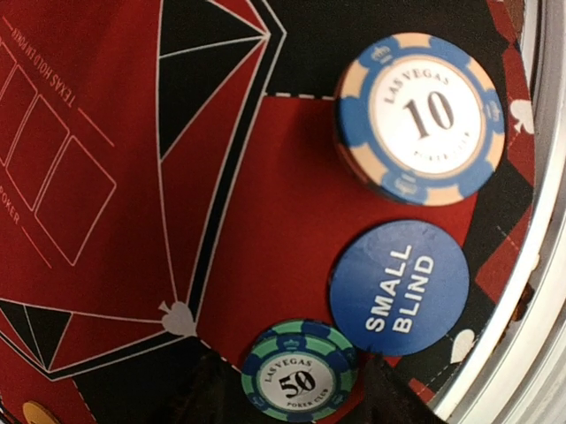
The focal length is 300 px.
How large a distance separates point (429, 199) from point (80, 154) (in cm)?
12.5

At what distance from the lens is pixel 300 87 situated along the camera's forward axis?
0.091 meters

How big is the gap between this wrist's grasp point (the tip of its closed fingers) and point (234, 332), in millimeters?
26

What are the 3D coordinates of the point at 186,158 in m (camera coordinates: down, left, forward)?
(-0.021, 0.036, 0.096)

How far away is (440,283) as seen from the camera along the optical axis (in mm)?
89

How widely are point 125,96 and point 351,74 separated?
8.8cm

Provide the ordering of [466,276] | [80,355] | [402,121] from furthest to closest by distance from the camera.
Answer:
[80,355]
[466,276]
[402,121]

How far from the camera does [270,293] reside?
0.099m

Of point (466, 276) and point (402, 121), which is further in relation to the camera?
point (466, 276)

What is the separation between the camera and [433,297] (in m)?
0.090

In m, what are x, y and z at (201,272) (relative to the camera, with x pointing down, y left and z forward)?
(0.018, 0.032, 0.100)

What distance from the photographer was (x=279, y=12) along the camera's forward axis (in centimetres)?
8.8

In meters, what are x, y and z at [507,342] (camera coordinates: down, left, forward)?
(0.052, -0.092, 0.097)

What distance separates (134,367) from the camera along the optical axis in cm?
10.8

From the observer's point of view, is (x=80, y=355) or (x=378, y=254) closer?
(x=378, y=254)

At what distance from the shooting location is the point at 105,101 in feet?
0.316

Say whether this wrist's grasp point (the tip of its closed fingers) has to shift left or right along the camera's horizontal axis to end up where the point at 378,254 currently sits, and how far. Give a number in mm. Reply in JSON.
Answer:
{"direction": "right", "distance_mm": 27}

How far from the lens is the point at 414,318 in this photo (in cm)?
9.1

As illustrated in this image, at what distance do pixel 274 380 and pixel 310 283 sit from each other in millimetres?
38

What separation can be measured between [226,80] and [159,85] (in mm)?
26

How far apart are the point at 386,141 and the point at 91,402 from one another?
0.589ft

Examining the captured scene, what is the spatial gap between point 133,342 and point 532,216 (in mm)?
171

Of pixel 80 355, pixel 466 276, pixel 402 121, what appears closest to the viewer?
pixel 402 121

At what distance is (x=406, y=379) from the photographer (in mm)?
98

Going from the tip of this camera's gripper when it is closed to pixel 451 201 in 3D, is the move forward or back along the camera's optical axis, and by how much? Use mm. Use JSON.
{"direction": "back", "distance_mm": 35}

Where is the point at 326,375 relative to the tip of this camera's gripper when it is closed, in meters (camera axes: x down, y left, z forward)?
(0.002, -0.011, 0.001)

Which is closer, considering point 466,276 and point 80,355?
point 466,276
